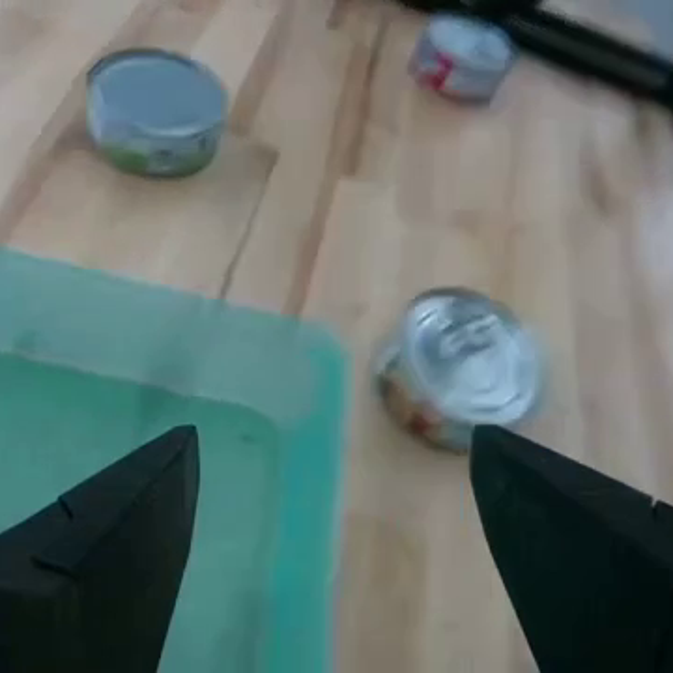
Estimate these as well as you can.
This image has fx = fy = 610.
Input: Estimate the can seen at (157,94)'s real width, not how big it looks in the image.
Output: Best guess: 8.2 cm.
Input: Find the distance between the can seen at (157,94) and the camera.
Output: I'd estimate 36.8 cm.
